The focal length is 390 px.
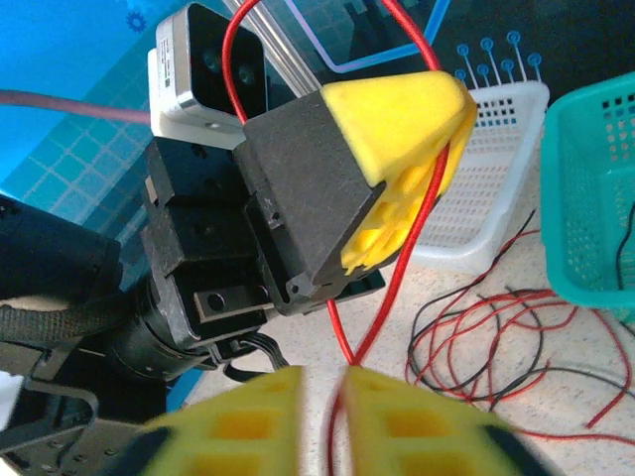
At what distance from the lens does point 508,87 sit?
0.488 metres

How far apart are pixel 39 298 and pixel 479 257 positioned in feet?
1.310

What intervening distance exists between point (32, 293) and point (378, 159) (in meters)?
0.142

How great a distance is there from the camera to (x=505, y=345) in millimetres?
412

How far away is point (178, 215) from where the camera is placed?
122 mm

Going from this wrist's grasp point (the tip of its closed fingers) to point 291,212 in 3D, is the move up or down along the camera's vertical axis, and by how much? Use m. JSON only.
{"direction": "up", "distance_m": 0.044}

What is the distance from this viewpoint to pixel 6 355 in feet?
0.515

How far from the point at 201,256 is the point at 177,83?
79mm

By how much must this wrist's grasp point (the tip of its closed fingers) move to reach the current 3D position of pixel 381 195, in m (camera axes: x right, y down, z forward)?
(0.016, -0.047, 0.014)

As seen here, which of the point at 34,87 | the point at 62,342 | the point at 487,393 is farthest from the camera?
the point at 34,87

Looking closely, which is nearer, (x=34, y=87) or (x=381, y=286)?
(x=381, y=286)

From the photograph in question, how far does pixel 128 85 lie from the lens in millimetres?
608

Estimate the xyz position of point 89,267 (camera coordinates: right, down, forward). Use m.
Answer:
(-0.098, 0.011, 0.165)

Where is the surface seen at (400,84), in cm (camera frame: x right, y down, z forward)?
(2.3, -4.5, 11.0)

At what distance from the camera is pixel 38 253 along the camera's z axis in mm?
152

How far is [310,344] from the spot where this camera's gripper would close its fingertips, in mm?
496

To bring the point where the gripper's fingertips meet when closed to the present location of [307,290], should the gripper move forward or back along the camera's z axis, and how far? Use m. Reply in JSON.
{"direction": "forward", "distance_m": 0.030}

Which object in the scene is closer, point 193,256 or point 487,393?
point 193,256

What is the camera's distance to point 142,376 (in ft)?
0.621

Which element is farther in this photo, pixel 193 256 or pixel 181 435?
pixel 193 256

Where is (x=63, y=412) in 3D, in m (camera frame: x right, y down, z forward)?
(-0.123, 0.082, 0.186)

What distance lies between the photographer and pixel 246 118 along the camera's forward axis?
166 millimetres

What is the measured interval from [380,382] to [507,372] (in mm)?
378

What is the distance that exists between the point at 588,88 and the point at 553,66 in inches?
5.26

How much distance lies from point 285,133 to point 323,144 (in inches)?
0.62

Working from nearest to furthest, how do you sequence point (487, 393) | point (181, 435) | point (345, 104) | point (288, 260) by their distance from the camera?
point (181, 435) → point (345, 104) → point (288, 260) → point (487, 393)

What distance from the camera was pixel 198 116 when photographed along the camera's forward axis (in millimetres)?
161
